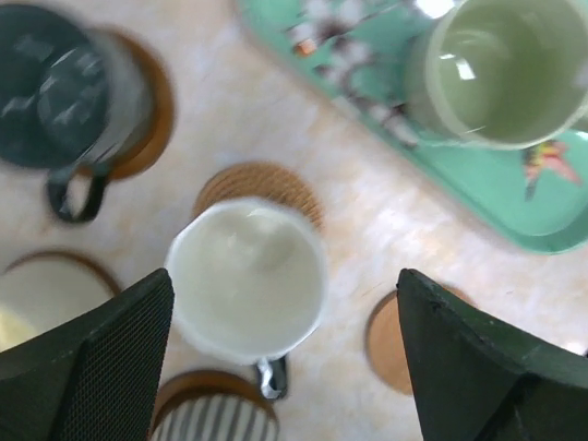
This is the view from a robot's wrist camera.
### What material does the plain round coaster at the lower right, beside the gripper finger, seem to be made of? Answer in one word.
Cork

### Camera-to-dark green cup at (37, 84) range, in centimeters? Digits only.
31

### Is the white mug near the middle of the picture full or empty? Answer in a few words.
It looks empty.

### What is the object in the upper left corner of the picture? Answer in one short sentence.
It is a dark green mug.

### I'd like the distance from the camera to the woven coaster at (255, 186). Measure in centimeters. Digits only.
34

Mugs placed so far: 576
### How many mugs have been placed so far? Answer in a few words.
576 mugs

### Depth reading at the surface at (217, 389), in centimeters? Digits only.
36

